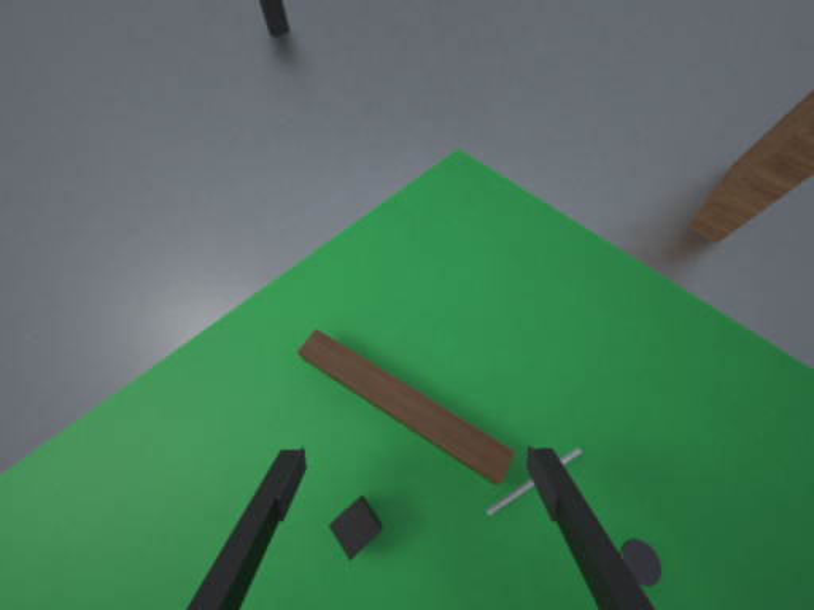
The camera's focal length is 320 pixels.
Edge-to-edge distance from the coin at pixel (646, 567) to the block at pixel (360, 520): 124mm
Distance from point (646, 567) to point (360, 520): 147mm
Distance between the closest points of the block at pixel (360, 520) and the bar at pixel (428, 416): 42mm
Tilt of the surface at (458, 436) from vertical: 90°
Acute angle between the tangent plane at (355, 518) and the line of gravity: 90°
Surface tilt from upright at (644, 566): 90°
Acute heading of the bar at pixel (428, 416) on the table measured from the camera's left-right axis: 31°
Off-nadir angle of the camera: 28°
